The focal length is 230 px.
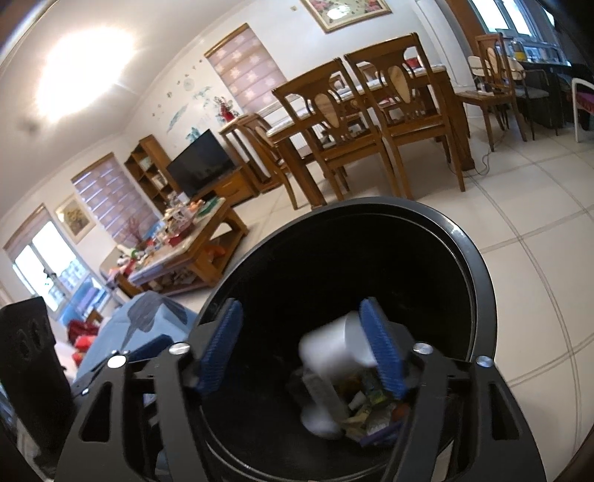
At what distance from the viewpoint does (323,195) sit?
6.854 feet

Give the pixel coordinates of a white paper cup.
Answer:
[334,349]

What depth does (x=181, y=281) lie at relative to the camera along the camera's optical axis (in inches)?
84.33

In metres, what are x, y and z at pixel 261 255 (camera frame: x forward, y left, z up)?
(0.293, 0.048, -0.008)

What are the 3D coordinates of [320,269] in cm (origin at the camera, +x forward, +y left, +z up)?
(29.5, -2.8, -2.7)

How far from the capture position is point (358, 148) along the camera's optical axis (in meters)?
1.317

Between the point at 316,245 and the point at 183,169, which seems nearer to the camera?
the point at 316,245

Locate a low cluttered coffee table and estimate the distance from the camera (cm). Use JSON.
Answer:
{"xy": [181, 247], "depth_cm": 168.5}

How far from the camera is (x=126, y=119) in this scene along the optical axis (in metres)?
3.006

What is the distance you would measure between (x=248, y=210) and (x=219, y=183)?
773 millimetres

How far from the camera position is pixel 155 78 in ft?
8.103

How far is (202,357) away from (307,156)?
1886 mm

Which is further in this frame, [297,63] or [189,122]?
[189,122]

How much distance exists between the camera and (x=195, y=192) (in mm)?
3561

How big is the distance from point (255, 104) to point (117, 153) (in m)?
2.985

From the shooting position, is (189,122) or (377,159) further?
(189,122)

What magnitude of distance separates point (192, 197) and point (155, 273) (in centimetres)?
196.0

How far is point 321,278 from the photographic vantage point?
0.980 ft
